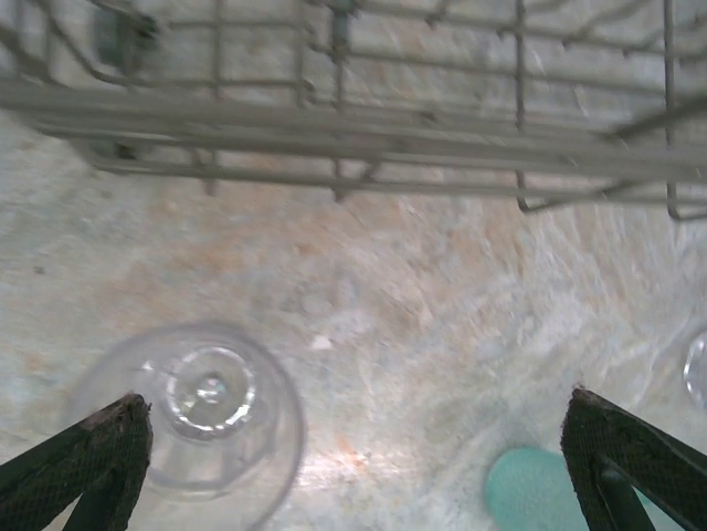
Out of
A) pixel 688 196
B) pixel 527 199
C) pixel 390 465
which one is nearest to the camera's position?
pixel 390 465

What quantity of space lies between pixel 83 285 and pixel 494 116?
0.876 feet

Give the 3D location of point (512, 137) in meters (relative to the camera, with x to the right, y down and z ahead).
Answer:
(0.107, -0.087, 0.288)

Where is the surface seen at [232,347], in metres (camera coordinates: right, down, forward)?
(-0.066, 0.045, 0.240)

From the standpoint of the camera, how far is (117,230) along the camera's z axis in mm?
232

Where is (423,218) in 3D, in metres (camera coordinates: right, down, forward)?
(0.045, -0.031, 0.271)

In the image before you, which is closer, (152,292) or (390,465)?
(152,292)

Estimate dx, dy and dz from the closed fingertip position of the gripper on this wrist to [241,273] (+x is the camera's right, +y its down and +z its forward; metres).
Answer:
(-0.064, -0.029, 0.149)

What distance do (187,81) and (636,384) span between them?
1.150ft

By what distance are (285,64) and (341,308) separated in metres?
0.148

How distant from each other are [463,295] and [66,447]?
0.236 m

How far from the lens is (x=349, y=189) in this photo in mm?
262

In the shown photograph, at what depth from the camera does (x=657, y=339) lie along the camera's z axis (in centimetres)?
30.5

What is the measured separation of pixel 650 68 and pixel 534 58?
9.8cm

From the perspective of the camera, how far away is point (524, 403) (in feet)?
0.916

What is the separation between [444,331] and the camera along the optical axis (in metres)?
0.270

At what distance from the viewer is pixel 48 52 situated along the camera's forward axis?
9.04 inches

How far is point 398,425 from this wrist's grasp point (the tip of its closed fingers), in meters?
0.178

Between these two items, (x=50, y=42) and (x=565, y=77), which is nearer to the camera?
(x=50, y=42)

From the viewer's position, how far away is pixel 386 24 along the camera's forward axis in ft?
0.893

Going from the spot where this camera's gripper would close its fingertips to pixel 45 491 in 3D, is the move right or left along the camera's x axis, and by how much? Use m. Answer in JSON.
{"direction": "left", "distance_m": 0.048}

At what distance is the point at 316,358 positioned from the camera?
252mm

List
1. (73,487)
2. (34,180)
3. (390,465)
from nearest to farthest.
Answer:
(73,487)
(34,180)
(390,465)

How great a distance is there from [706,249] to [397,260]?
9.54 inches

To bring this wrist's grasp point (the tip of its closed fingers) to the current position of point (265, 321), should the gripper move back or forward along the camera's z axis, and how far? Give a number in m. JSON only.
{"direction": "forward", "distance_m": 0.151}

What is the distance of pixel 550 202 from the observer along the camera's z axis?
29.1cm

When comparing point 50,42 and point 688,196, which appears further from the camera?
point 688,196
